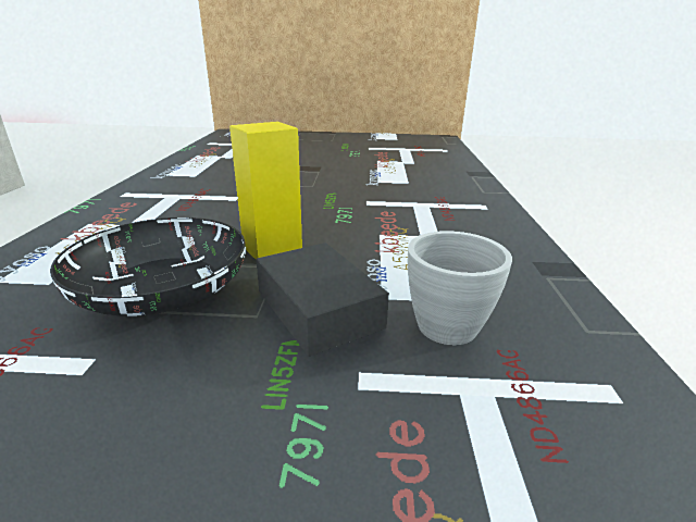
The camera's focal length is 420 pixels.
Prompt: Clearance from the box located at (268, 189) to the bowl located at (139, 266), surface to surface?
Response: 0.018 m

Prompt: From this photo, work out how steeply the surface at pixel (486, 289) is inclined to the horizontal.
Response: 85°

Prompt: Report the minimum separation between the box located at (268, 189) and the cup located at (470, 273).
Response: 0.152 m

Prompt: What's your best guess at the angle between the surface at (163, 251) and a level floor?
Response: 29°

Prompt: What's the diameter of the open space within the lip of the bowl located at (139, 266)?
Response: 0.152 m

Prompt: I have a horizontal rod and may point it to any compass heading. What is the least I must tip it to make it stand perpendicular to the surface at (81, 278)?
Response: 51°

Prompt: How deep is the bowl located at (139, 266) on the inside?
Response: 0.033 m

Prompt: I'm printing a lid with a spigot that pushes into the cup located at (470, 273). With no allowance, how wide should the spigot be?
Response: 0.067 m

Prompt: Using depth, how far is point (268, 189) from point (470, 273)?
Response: 0.221 m

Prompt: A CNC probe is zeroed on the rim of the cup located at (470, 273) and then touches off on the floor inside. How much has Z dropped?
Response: 0.067 m

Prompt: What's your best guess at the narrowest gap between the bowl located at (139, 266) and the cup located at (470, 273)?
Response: 0.144 m

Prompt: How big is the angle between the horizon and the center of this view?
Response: 27°

